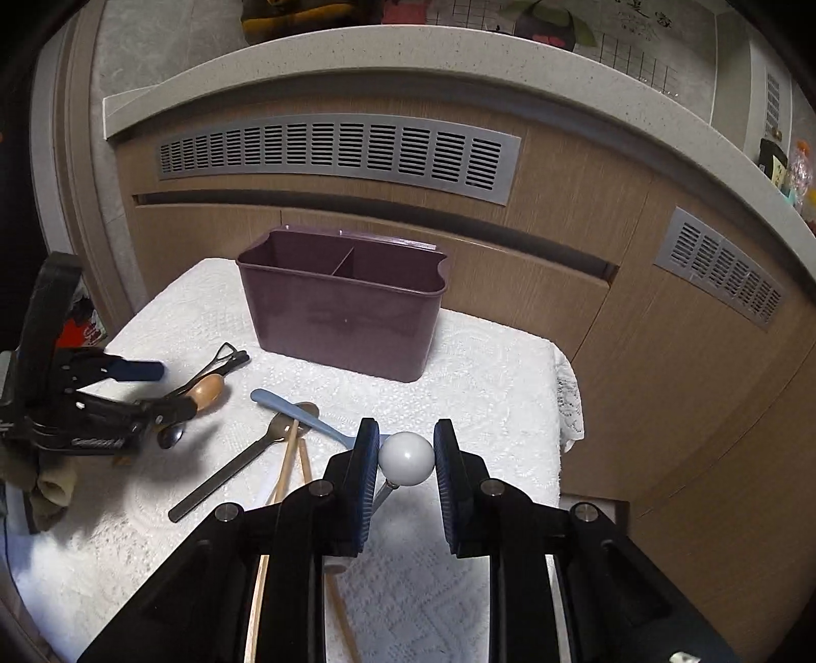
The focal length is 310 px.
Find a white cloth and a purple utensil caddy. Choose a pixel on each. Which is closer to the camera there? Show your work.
White cloth: pixel (485, 388), depth ≈ 30.8 cm
Purple utensil caddy: pixel (347, 326), depth ≈ 26.3 cm
Comparison: 26.3 < 30.8
Closer to the camera: purple utensil caddy
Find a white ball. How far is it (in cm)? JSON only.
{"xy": [406, 458], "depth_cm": 10.8}
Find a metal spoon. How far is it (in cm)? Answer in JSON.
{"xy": [240, 459], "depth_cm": 21.4}
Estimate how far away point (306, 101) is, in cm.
27.3
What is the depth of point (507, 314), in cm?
38.9
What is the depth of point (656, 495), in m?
0.51
